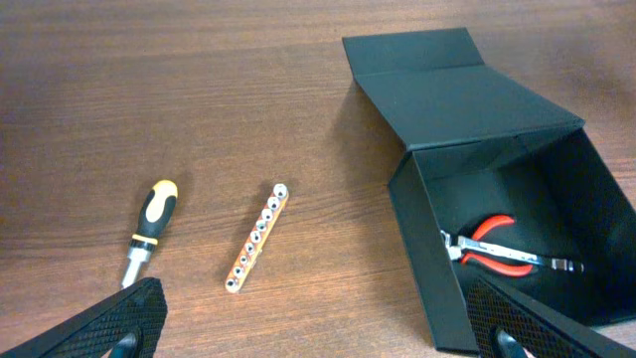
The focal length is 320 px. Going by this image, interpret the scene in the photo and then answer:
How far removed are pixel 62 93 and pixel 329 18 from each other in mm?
385

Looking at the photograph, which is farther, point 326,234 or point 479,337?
point 326,234

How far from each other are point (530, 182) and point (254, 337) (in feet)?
1.197

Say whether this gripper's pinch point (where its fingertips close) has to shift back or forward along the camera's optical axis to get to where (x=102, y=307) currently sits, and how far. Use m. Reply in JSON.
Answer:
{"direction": "back", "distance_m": 0.023}

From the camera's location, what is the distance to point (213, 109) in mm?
414

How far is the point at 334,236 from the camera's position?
353 mm

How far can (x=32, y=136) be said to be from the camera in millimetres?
381

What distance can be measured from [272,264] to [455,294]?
0.576 feet

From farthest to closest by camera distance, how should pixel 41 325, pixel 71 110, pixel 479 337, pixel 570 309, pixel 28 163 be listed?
pixel 71 110 > pixel 28 163 > pixel 570 309 > pixel 41 325 > pixel 479 337

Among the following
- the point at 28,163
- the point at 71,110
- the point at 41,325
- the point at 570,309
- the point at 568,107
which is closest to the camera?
the point at 41,325

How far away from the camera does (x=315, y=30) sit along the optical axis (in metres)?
0.487

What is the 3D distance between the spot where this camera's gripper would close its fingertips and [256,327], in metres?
0.247

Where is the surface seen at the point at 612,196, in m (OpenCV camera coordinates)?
(0.292, 0.017, 0.317)

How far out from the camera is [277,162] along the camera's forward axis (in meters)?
0.386

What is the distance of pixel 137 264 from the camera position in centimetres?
31.4

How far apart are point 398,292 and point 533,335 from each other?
27.9 cm

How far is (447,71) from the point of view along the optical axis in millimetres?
461

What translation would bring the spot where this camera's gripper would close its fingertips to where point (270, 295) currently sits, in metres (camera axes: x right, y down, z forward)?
(-0.047, 0.082, 0.227)

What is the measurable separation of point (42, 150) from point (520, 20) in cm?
71.3

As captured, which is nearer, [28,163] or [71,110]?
[28,163]

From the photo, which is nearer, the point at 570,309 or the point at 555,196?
the point at 570,309

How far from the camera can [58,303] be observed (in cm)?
30.7

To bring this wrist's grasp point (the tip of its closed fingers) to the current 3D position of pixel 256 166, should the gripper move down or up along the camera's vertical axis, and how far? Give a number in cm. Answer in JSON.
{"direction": "up", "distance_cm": 4.9}

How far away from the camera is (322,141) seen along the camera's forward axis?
0.403m

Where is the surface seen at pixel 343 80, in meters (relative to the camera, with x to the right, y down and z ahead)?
(0.034, -0.138, 0.448)

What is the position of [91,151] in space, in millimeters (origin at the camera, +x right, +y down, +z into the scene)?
(-268, -33, 378)

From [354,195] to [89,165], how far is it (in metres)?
0.308
